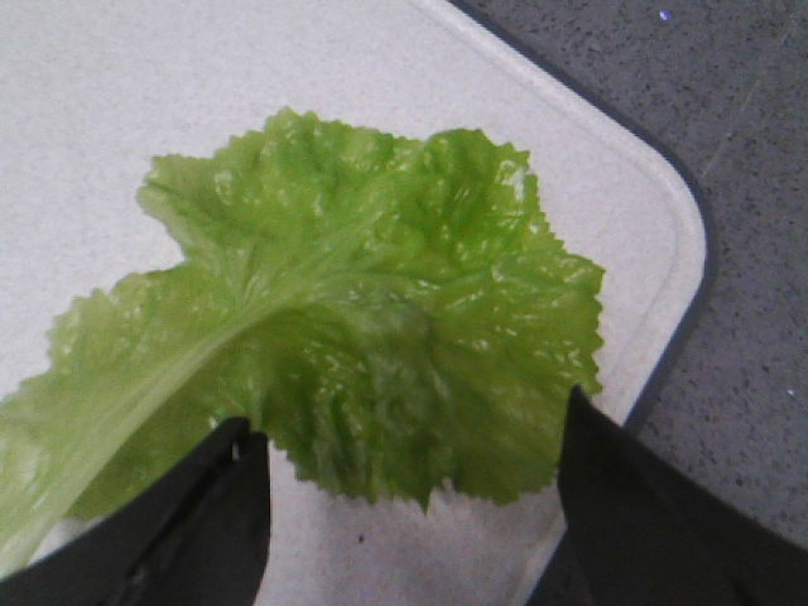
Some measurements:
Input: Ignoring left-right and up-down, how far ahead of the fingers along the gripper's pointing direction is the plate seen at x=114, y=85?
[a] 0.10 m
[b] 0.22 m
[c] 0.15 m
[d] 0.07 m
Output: [a] 0.10 m
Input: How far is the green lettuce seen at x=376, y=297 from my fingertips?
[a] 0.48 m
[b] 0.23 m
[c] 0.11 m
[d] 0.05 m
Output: [d] 0.05 m
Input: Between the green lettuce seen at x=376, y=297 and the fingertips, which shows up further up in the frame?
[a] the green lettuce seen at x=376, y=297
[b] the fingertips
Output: [a] the green lettuce seen at x=376, y=297
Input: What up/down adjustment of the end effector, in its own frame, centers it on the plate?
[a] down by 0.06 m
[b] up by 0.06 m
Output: [b] up by 0.06 m
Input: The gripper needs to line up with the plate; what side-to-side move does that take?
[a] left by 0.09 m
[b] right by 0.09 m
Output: [a] left by 0.09 m
